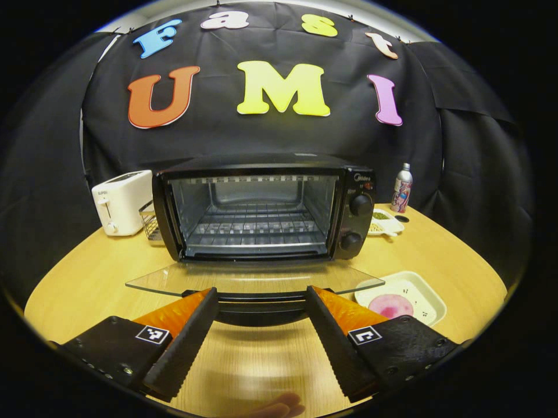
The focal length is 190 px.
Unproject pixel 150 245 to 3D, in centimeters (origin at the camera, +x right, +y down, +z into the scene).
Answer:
(-28.6, 9.2, 33.6)

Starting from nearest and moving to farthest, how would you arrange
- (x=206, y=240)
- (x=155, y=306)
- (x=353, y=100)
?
(x=155, y=306), (x=206, y=240), (x=353, y=100)

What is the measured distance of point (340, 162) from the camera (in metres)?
0.26

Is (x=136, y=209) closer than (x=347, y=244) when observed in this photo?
No

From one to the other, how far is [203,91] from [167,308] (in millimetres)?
683

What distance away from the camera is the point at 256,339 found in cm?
16.8

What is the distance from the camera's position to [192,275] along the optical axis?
269 millimetres

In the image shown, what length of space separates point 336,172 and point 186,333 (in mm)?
244

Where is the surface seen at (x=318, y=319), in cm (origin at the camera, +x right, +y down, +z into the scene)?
(2.8, 8.5, 10.3)

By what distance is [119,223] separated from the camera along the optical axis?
0.32m

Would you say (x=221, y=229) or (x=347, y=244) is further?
(x=221, y=229)

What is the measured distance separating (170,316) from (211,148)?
1.872ft

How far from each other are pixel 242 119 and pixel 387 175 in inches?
23.80

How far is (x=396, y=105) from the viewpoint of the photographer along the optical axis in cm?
54.8

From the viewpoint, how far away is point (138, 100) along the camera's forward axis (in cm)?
41.6

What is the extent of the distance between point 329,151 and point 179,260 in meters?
0.58

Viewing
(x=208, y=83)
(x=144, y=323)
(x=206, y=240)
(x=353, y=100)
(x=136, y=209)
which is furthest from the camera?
(x=353, y=100)

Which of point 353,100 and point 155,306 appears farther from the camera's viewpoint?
point 353,100

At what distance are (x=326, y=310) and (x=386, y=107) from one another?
816 mm

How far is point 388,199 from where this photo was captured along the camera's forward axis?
0.71 meters

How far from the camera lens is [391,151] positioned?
63.1 cm

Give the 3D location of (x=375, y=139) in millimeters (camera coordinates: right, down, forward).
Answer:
(378, -308, 606)

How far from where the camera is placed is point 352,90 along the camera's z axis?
53.5 centimetres
